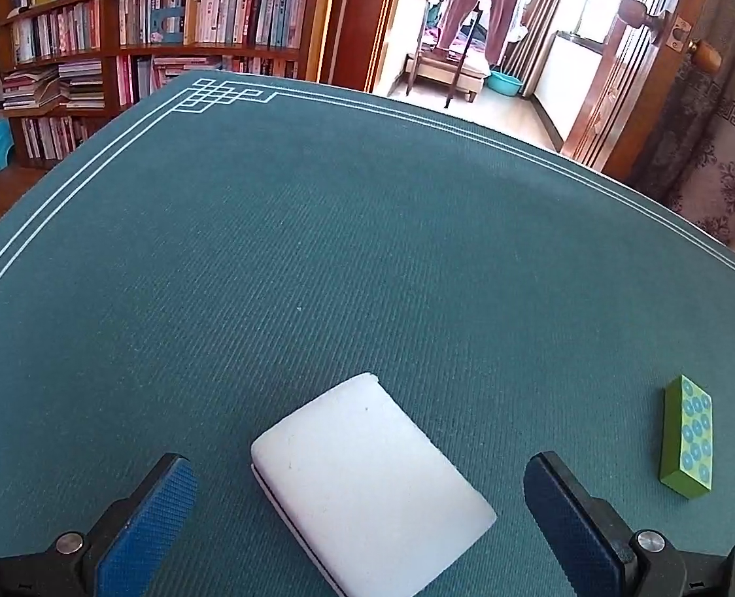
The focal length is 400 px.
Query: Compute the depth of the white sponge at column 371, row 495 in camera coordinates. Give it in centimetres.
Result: 9.5
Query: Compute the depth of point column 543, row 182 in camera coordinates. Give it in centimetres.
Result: 28.8
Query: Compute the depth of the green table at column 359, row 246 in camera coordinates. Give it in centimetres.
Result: 19.8
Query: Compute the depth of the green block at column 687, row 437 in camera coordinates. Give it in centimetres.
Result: 13.9
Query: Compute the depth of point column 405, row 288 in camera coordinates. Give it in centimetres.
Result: 18.5
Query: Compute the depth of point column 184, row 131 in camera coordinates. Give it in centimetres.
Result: 25.1
